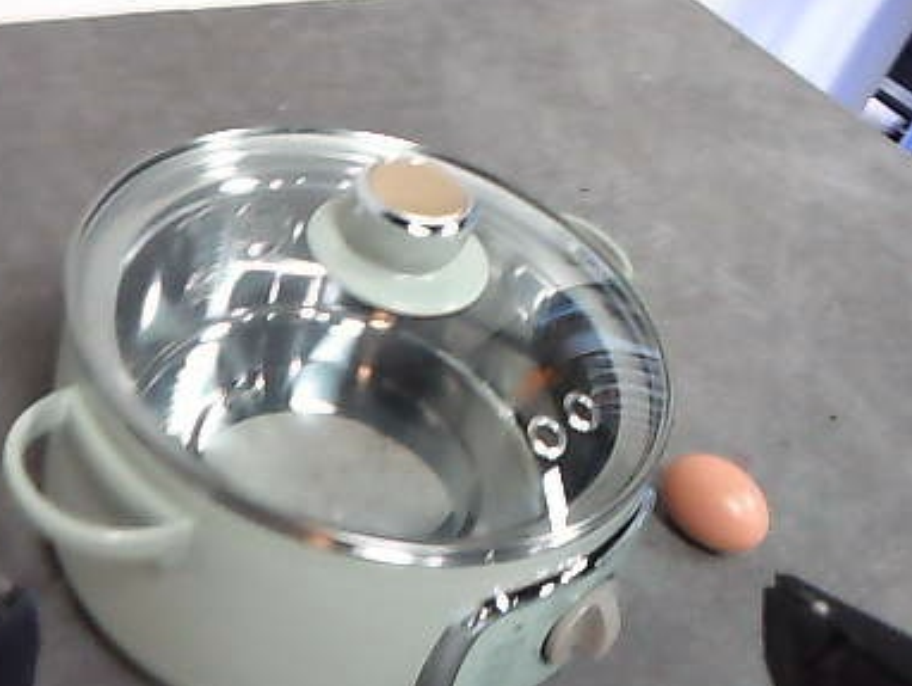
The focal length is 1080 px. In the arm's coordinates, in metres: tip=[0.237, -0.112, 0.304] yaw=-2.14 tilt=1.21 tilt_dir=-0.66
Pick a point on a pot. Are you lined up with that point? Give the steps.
Pot: pixel (316, 589)
Where the gripper would land if it went straight down: below the picture
Offset right in the picture ~ 0.011 m
Offset up in the picture ~ 0.137 m
Picture right, in the arm's axes = (cos(yaw), sin(yaw)) = (cos(-2.14), sin(-2.14)) = (-0.539, -0.842)
Picture up, in the arm's axes = (-sin(yaw), cos(yaw)) = (0.842, -0.539)
Move = offset right * picture right + offset up * picture up = 0.011 * (-0.539, -0.842) + 0.137 * (0.842, -0.539) = (0.109, -0.083) m
New position = tip + move = (0.237, -0.112) + (0.109, -0.083) = (0.346, -0.195) m
Distance to move = sqrt(0.109**2 + (-0.083)**2) = 0.137 m
Lined up (within 0.02 m)? 0.137 >= 0.02, so no
